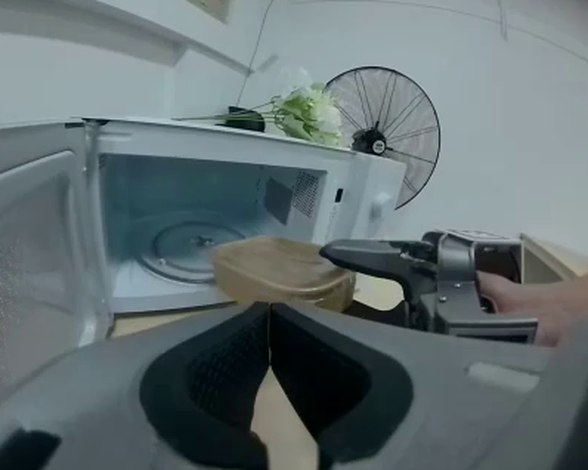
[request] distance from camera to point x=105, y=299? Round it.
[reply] 21 centimetres.
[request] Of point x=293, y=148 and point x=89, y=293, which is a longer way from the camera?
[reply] Point x=293, y=148.
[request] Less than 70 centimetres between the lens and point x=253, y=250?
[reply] Yes.
